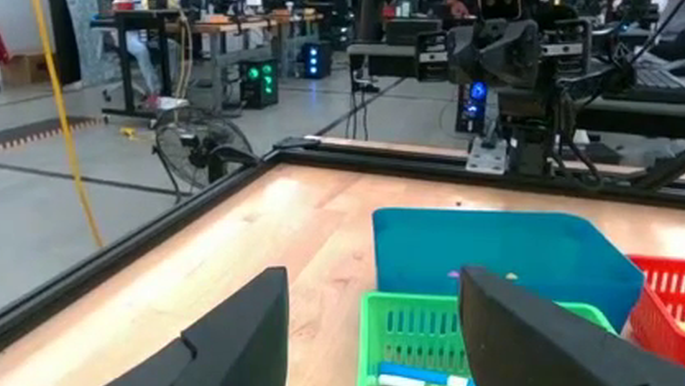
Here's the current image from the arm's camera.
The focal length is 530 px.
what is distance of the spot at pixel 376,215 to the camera 459 mm
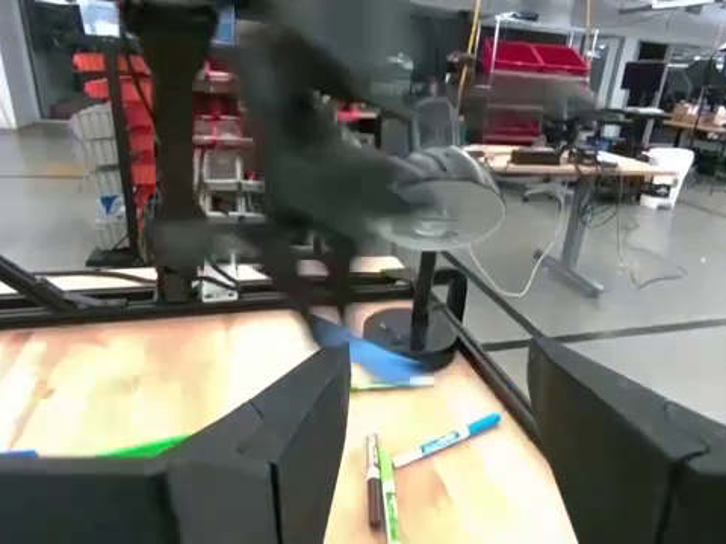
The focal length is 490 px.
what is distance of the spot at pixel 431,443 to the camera 487 mm
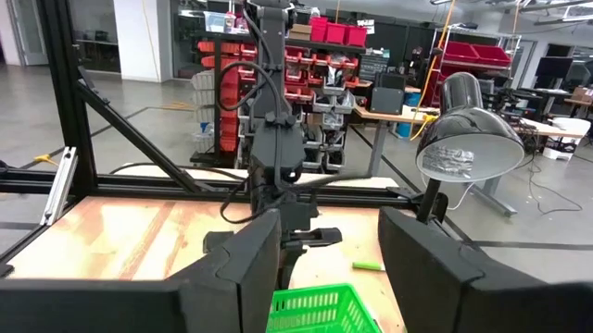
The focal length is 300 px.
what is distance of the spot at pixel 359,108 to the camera 2252 mm
